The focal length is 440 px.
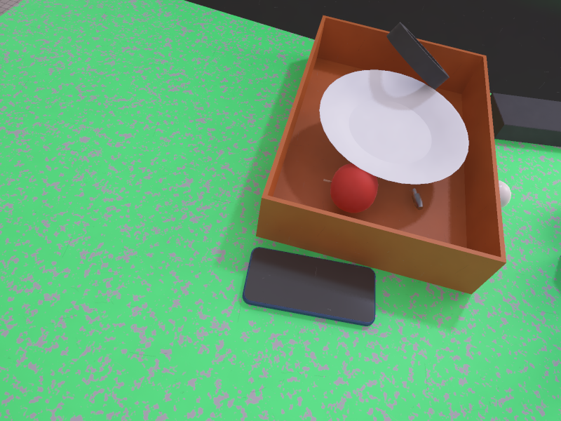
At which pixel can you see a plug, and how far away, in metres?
(417, 199), 0.563 metres

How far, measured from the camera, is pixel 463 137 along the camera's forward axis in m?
0.568

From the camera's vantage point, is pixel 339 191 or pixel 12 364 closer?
pixel 12 364

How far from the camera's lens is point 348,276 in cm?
49.0

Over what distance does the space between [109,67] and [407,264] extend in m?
0.517

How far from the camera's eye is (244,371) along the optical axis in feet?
1.386

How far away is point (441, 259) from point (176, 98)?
1.398 ft

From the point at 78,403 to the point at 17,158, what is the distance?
12.38 inches

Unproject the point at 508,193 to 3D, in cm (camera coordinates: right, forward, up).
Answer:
(29.3, 55.9, 2.2)

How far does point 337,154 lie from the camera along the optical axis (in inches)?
23.94

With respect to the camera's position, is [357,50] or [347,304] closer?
[347,304]

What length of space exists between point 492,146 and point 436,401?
1.031 feet

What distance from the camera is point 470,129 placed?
638 mm

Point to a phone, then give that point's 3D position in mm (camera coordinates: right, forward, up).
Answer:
[311, 286], at (33, 476, -83)

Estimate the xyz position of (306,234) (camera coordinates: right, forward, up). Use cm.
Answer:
(2.9, 48.7, -2.6)

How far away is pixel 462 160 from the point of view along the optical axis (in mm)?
544

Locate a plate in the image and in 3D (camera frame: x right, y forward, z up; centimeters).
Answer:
(394, 127), at (15.2, 58.0, 11.1)

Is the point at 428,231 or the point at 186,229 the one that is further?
the point at 428,231

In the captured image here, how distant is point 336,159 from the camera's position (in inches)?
23.67

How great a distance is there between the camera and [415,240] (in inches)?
17.75
